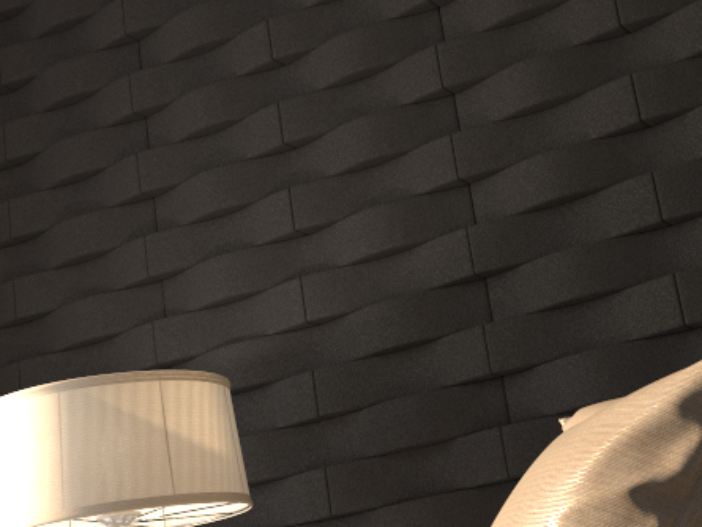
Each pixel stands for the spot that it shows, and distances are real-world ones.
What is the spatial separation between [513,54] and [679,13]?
0.36m

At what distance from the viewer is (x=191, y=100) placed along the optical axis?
3.18 meters

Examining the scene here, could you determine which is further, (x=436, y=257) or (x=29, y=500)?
(x=436, y=257)

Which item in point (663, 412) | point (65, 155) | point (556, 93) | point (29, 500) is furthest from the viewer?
point (65, 155)

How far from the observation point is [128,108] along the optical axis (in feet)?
10.8

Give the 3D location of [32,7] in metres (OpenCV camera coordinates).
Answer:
(-0.80, -0.65, 3.53)

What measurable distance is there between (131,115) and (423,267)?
2.91 ft

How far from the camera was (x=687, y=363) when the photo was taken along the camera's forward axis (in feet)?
8.25

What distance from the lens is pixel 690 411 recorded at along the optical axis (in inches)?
55.1

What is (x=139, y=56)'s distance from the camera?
3352mm

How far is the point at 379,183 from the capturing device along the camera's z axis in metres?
2.92

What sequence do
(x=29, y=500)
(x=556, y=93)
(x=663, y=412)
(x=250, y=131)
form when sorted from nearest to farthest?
(x=663, y=412) < (x=29, y=500) < (x=556, y=93) < (x=250, y=131)

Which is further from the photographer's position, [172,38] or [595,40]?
[172,38]

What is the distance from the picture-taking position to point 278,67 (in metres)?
3.12

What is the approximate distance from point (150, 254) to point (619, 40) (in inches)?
46.2

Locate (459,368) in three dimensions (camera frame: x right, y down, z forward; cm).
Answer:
(21, 20, 273)

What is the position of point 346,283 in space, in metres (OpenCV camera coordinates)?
(-0.01, 0.04, 2.91)

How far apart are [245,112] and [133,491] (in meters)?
1.08

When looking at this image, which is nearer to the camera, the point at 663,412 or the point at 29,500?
the point at 663,412

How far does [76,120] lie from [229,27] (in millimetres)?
493

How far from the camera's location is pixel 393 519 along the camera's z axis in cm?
276

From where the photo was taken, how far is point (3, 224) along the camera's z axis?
3.44 metres

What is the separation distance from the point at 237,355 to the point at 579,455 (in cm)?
162
